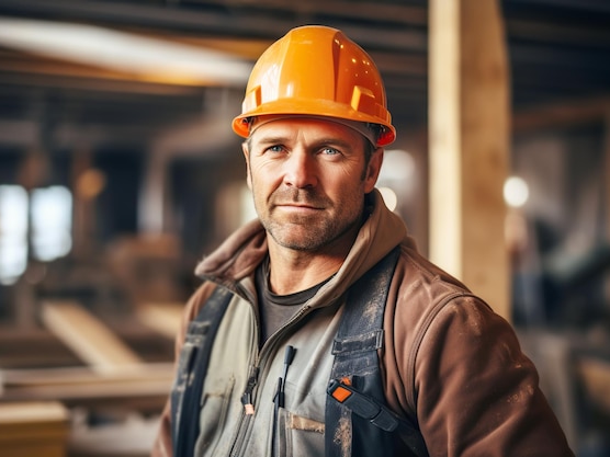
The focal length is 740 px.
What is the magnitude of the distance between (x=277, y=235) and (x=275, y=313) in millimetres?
249

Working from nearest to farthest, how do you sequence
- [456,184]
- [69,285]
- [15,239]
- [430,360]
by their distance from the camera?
[430,360] → [456,184] → [69,285] → [15,239]

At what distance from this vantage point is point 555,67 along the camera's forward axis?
27.9 feet

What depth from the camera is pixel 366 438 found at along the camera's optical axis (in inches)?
68.1

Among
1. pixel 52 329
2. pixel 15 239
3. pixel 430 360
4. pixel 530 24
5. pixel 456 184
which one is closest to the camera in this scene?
pixel 430 360

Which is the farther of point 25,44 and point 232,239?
point 25,44

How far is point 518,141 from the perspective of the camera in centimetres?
1337

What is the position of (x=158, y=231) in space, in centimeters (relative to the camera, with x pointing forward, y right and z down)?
(1749, -347, 8)

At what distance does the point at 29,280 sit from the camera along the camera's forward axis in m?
10.00

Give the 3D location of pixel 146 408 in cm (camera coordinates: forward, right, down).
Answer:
(450, -97, 110)

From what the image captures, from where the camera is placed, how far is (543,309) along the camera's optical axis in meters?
11.8

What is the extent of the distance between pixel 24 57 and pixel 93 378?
3.78m

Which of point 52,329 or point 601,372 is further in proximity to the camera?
point 52,329

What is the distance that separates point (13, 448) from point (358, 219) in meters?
2.23

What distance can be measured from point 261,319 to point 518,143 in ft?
39.6

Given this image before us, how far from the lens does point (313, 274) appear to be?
82.0 inches

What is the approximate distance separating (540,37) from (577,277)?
529 centimetres

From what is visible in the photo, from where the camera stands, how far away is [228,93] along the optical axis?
8.57 metres

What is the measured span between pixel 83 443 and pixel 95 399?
43 centimetres

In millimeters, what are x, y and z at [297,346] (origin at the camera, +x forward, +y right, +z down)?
(1943, -19, 312)

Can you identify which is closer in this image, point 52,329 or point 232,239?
point 232,239

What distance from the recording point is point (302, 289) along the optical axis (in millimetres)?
2092

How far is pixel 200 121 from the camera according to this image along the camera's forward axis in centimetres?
1379
